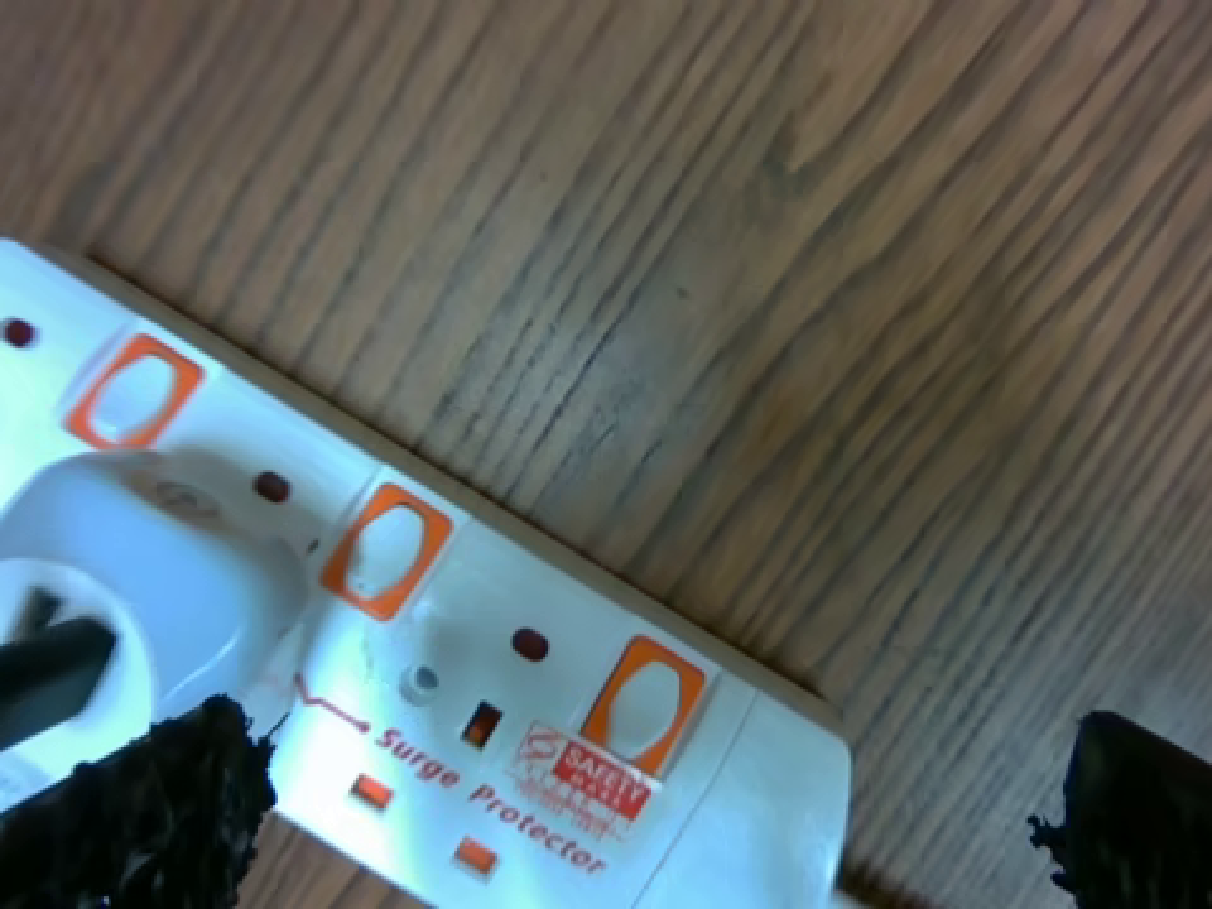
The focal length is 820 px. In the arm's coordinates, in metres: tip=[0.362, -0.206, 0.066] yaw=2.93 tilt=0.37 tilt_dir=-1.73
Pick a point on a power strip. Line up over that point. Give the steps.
Power strip: pixel (549, 756)
Going straight down, the gripper lands at: (682, 613)
Error right in the picture ~ -0.023 m
Error up in the picture ~ -0.022 m
Picture right, in the arm's axes = (cos(yaw), sin(yaw)) = (cos(2.93), sin(2.93)) = (-0.978, 0.210)
Picture up, in the arm's axes = (-sin(yaw), cos(yaw)) = (-0.210, -0.978)
Move = error right * picture right + error up * picture up = -0.023 * (-0.978, 0.210) + (-0.022) * (-0.210, -0.978) = (0.027, 0.017) m
Goal = tip + move = (0.362, -0.206) + (0.027, 0.017) = (0.389, -0.189) m
Length of the move = sqrt(0.027**2 + 0.017**2) = 0.032 m
Already lined up (within 0.02 m)? 0.032 >= 0.02, so no
